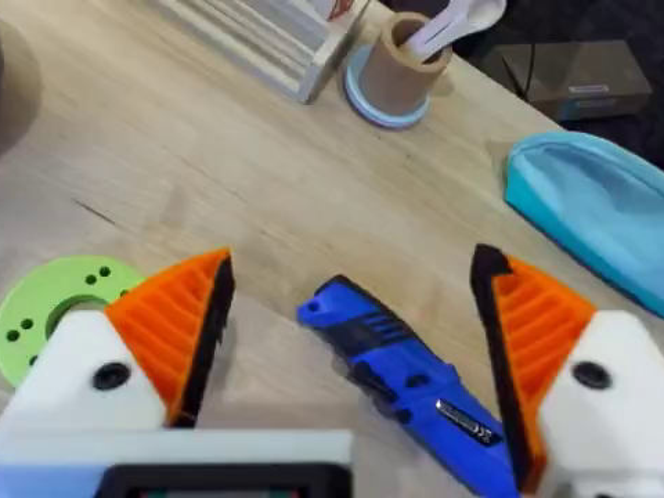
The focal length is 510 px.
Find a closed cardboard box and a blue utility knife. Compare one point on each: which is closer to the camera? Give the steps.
Closed cardboard box: at (580, 76), depth ≈ 179.1 cm
Blue utility knife: at (399, 381), depth ≈ 32.4 cm
Compare the depths: 32.4 < 179.1
Closer: blue utility knife
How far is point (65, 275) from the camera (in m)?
0.296
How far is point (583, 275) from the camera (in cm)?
46.0
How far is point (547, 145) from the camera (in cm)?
41.7
